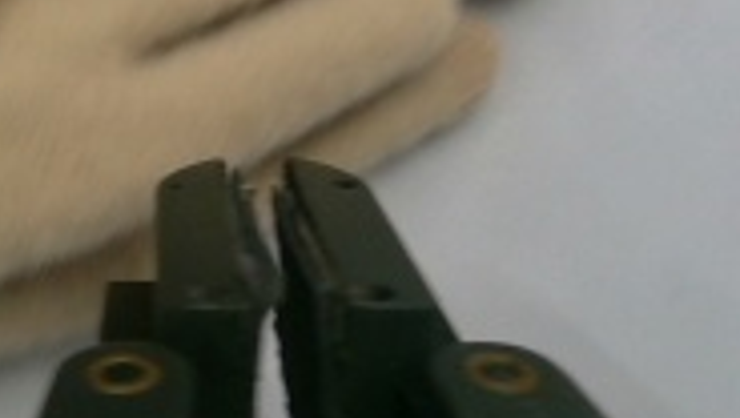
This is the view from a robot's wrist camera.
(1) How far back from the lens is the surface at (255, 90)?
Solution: 128 millimeters.
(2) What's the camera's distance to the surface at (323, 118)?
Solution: 142 millimeters.
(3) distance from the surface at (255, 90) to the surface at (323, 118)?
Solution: 17 millimeters.
